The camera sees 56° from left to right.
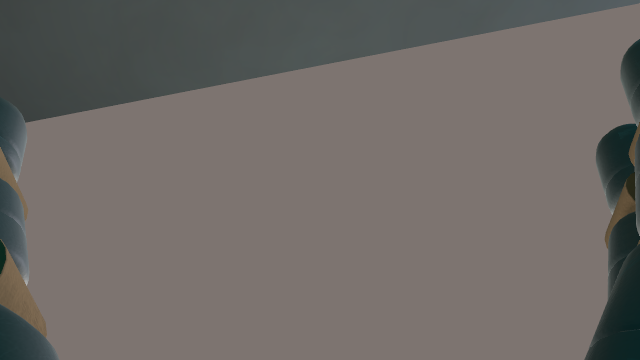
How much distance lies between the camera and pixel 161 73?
99.00 inches

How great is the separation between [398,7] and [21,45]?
58.66 inches

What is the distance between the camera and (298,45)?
256.6cm

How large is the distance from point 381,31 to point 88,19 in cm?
118.2

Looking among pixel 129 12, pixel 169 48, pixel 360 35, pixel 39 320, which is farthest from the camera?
pixel 360 35

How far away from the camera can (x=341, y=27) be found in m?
2.547

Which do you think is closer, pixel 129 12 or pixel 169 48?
pixel 129 12

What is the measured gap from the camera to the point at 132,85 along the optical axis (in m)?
2.526

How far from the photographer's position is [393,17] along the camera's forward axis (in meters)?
2.569

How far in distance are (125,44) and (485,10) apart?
60.09 inches

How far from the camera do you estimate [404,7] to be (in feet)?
8.347

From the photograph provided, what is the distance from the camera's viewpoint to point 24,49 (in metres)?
2.296

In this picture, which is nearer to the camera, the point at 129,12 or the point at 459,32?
the point at 129,12

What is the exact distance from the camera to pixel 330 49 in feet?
8.592

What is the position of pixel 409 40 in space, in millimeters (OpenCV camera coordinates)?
(396, -617, 2680)

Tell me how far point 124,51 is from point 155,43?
0.413ft

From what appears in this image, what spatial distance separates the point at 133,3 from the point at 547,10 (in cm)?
178.6

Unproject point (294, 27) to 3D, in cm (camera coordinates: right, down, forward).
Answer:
(-10.5, -62.8, 249.5)

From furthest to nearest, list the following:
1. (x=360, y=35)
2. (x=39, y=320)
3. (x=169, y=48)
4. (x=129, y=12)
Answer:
(x=360, y=35)
(x=169, y=48)
(x=129, y=12)
(x=39, y=320)

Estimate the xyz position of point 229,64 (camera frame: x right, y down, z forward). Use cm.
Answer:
(-38.2, -48.7, 255.8)

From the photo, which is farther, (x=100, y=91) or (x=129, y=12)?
(x=100, y=91)

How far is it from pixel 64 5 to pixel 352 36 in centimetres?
113.7

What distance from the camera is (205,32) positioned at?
2.418m
